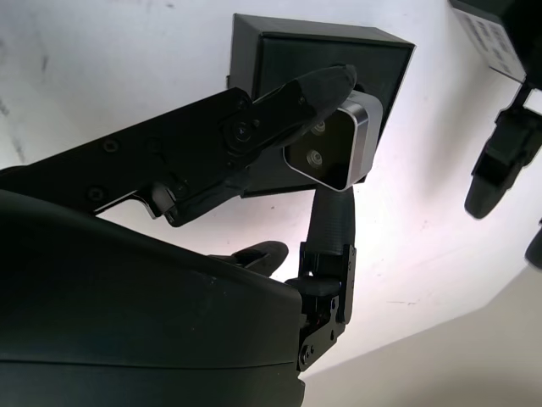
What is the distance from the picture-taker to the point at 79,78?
155 millimetres

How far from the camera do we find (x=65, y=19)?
0.454 feet

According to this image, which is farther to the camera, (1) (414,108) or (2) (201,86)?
(1) (414,108)

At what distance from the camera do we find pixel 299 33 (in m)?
0.14

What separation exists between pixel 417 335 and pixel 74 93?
0.83 meters

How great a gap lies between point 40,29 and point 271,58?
0.318ft

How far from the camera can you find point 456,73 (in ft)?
0.81

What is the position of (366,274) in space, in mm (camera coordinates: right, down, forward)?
(114, 90, 431)

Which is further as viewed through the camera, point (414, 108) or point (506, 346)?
point (506, 346)

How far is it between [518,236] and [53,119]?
0.67 meters

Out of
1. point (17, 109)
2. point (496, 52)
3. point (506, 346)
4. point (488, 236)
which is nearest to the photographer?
point (17, 109)

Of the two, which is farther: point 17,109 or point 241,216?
point 241,216

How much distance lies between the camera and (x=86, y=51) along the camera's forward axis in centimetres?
14.9

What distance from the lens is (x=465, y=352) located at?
39.45 inches

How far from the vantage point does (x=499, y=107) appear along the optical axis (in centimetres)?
29.5

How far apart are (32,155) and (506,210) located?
21.21 inches

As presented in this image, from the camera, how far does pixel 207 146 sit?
0.08 metres

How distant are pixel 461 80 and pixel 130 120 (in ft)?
0.78

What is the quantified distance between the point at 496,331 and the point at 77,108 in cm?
120.6

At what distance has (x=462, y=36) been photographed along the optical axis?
226mm

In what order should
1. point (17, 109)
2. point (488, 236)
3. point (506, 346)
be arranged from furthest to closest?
point (506, 346) → point (488, 236) → point (17, 109)

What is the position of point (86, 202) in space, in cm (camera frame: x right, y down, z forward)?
(-3.9, 0.0, 6.8)

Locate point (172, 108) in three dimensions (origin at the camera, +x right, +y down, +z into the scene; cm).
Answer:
(-5.8, -5.3, 18.2)
